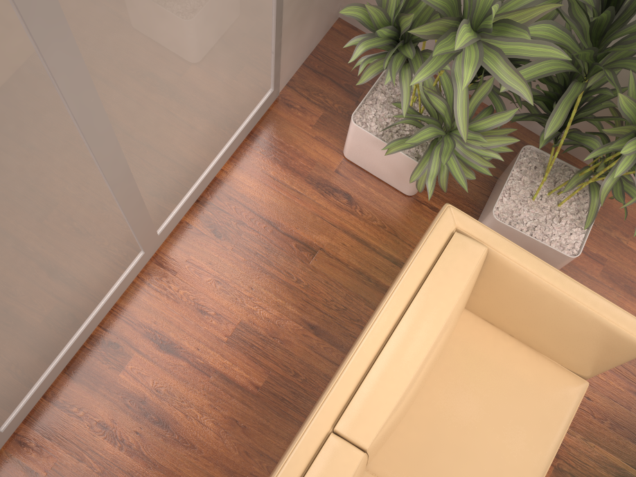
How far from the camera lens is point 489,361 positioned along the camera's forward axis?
2.34m

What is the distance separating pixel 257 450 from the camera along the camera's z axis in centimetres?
253

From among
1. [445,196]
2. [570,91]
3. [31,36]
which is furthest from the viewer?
[445,196]

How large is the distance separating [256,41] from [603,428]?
2.26 m

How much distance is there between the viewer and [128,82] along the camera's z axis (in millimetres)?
1892

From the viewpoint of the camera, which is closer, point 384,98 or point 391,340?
point 391,340

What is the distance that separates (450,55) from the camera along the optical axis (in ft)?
6.13

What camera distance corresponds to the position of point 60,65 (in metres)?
1.57

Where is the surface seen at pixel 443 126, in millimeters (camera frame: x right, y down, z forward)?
(538, -475, 2679)

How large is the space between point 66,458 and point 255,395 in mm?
819

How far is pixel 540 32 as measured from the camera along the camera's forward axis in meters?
1.99

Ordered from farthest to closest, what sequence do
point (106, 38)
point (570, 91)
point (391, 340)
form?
point (570, 91) → point (391, 340) → point (106, 38)

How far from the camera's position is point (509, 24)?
170 centimetres

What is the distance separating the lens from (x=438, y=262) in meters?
2.04

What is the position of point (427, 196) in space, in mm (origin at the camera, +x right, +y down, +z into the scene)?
(539, -206, 3057)

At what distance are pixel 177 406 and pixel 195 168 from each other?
1038 mm

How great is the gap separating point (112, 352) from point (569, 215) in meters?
2.11

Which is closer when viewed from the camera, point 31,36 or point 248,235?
point 31,36

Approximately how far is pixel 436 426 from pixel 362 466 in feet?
1.75

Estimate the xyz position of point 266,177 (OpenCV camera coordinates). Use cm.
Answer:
(-25, -29, 302)

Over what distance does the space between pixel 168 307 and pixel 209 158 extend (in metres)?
0.70

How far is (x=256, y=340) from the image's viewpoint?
8.89ft

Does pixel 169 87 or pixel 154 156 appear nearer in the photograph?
pixel 169 87
